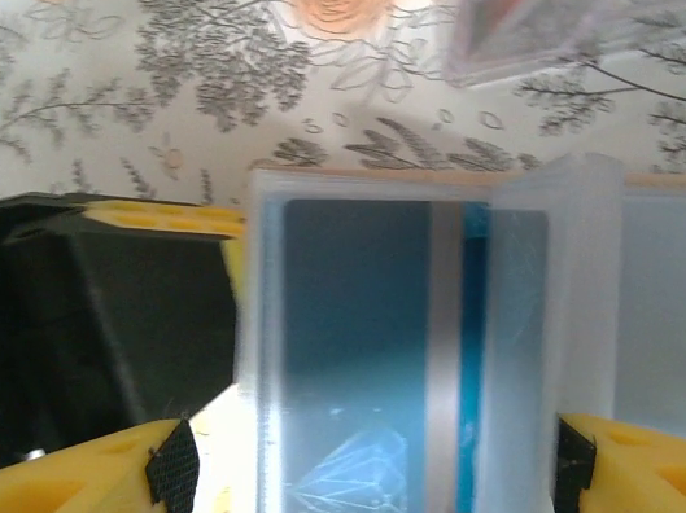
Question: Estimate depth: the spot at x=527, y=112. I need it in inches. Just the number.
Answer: 5.3

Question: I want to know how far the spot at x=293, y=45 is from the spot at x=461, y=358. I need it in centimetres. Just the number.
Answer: 11.3

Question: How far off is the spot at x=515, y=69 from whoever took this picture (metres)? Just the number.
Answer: 0.135

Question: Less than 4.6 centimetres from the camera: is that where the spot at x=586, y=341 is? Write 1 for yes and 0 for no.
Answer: 0

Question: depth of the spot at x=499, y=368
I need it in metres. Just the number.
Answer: 0.127

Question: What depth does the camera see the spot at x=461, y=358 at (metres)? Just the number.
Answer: 0.134

